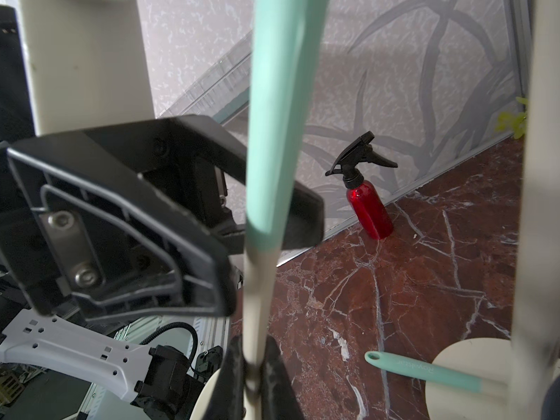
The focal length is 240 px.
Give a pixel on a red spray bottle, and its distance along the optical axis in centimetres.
(369, 209), 44.0 cm
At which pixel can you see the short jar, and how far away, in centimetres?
can't see any short jar
